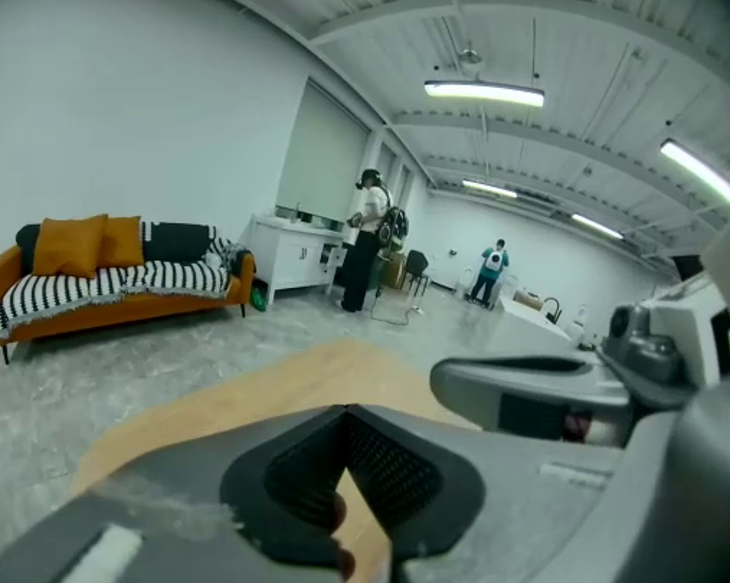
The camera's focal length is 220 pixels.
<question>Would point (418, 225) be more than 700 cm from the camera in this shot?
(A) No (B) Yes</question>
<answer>A</answer>
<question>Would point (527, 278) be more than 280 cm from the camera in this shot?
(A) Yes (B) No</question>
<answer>A</answer>
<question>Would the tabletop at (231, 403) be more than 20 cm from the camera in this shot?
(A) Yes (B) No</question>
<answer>A</answer>
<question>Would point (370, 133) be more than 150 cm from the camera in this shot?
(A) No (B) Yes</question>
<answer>B</answer>
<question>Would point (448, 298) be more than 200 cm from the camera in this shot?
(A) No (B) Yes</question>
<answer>B</answer>
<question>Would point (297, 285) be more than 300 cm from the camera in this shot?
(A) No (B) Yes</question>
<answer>A</answer>
